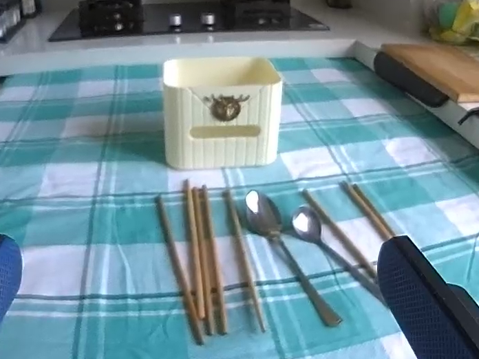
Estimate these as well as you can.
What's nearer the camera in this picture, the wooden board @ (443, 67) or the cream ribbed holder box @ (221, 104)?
the cream ribbed holder box

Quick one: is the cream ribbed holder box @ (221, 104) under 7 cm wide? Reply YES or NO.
NO

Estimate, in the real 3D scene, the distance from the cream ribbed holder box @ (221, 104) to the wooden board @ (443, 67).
about 53.4 cm

